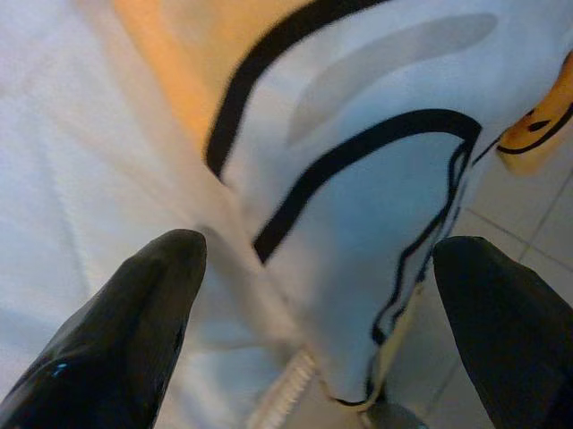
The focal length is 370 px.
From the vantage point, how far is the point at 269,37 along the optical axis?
0.08 meters

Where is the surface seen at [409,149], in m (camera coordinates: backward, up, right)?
(-0.094, 0.017, 0.031)

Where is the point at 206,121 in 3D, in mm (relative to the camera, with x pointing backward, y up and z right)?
(-88, 22, -20)

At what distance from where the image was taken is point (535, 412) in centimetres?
6.3

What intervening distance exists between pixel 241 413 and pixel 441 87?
0.12 meters

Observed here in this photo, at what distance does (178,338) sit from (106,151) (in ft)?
0.19

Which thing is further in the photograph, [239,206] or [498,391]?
[239,206]

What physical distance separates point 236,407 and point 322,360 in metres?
0.04

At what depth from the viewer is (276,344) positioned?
0.13m

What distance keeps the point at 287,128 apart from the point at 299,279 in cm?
4.2

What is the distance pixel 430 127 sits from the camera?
3.72 inches

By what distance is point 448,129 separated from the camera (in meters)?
0.10

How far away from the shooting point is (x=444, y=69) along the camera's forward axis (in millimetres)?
91

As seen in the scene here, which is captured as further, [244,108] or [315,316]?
[315,316]

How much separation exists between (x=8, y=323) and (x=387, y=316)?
111 millimetres

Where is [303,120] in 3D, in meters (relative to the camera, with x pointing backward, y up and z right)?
(-0.083, 0.021, 0.003)

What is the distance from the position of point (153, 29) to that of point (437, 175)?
0.268 ft

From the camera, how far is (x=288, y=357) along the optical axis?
0.430ft

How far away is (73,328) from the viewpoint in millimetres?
62

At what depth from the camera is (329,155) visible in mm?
87
